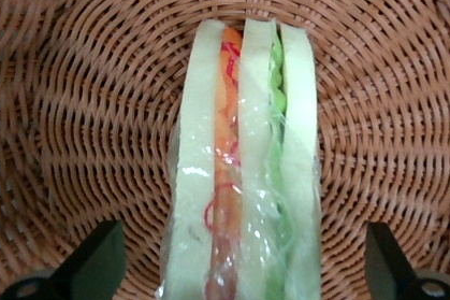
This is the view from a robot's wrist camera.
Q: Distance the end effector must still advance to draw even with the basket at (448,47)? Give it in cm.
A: 4.0
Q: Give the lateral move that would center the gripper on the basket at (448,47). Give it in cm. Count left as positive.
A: -9.1
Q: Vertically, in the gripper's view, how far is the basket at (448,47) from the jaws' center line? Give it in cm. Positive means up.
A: 6.9
